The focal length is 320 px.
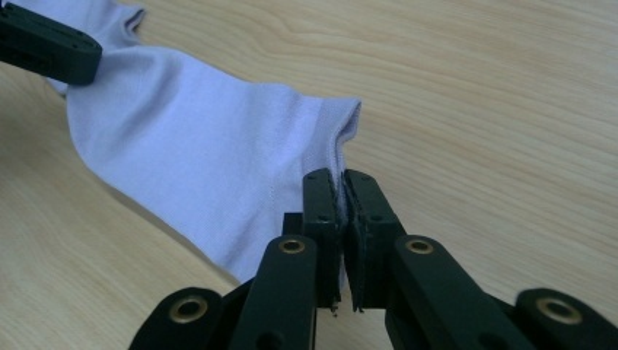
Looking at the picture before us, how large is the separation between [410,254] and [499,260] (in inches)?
3.88

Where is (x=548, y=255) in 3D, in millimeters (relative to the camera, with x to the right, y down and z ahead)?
(106, 36, 138)

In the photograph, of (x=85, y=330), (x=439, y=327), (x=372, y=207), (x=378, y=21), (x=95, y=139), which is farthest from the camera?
(x=378, y=21)

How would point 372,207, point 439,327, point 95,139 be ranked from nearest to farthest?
point 439,327
point 372,207
point 95,139

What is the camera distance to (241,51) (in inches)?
8.83

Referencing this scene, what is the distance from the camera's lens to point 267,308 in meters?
0.05

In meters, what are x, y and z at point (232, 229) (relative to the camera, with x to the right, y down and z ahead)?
(-0.036, 0.026, 0.150)

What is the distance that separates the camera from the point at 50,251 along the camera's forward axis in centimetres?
16.9

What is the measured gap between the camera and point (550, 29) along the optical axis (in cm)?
19.8

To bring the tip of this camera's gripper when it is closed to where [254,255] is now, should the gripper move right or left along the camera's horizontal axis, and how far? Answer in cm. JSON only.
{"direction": "left", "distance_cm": 3.3}

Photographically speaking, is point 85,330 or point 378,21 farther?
point 378,21

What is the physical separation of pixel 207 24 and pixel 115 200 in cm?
15.0

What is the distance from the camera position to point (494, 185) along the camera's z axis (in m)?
0.16

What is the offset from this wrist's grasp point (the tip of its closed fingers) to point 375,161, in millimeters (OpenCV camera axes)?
(27, -14, 58)

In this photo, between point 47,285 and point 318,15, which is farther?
point 318,15

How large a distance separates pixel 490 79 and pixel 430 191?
84mm

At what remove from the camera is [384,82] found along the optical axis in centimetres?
19.5

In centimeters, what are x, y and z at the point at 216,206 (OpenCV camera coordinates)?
(-4.7, 1.6, 16.2)

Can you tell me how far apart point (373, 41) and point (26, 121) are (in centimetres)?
24.5

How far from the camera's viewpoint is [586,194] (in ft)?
0.49

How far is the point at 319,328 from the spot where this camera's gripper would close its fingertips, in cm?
6.4

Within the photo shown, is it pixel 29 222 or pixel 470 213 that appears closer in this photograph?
pixel 470 213

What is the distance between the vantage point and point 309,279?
0.06 meters

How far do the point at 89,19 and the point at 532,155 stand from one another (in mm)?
326

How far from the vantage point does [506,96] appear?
0.18 m

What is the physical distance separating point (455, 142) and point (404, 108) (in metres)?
0.03

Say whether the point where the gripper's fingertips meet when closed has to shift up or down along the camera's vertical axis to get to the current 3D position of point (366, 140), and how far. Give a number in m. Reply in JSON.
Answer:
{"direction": "up", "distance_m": 0.025}
